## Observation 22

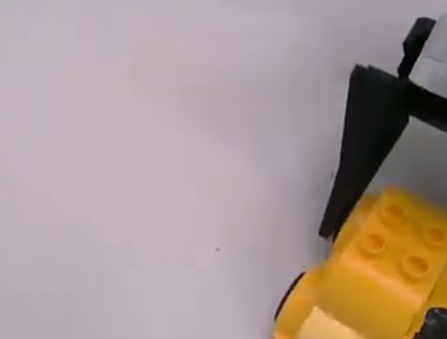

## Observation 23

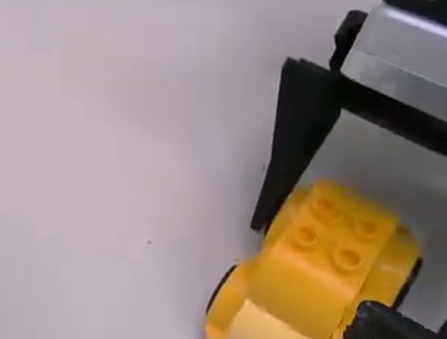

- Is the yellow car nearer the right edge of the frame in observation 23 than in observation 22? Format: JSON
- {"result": "no"}
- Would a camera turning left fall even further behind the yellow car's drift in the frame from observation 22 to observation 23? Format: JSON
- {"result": "no"}
